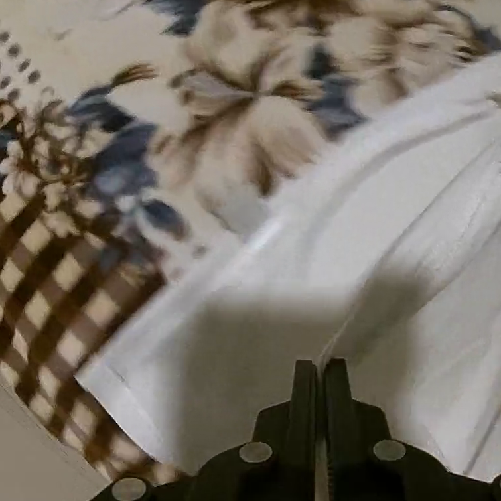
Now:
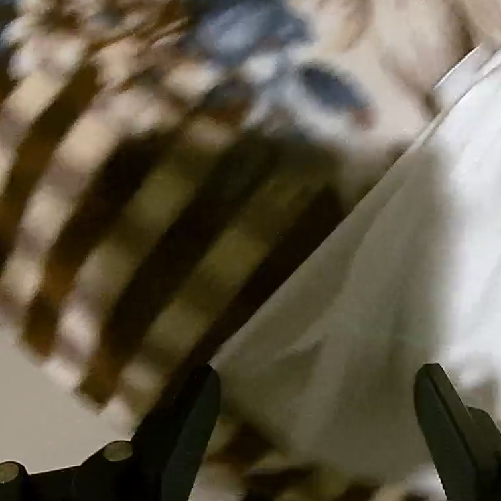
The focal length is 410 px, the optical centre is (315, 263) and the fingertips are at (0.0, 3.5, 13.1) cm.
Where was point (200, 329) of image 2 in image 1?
[79, 353]
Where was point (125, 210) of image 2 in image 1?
[49, 277]
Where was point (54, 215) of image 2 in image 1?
[14, 276]
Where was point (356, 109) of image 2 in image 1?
[176, 226]
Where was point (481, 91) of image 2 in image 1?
[263, 210]
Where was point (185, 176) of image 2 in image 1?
[80, 261]
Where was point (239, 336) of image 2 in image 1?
[100, 357]
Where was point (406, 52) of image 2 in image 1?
[216, 186]
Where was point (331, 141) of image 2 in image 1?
[159, 245]
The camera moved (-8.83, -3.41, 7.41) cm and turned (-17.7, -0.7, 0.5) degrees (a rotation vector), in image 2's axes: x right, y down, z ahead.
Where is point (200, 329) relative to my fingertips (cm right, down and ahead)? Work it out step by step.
In image 1: (79, 353)
Lens distortion: too large to triangulate
Depth by eye ~ 12.6 cm
Right of the camera ~ -3.7 cm
Down from the camera ~ 2.1 cm
From the fingertips = (right, down, depth) - fingertips = (-3.7, 2.1, 12.6) - (0.0, 3.5, 13.1) = (-3.7, -1.4, -0.5) cm
Between the fingers? maybe
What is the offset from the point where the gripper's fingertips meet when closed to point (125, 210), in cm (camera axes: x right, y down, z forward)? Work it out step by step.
In image 1: (49, 277)
Lens distortion: too large to triangulate
Depth by eye ~ 11.5 cm
Right of the camera ~ -5.8 cm
Down from the camera ~ -1.6 cm
From the fingertips = (right, down, depth) - fingertips = (-5.8, -1.6, 11.5) - (0.0, 3.5, 13.1) = (-5.8, -5.1, -1.6) cm
Between the fingers? no
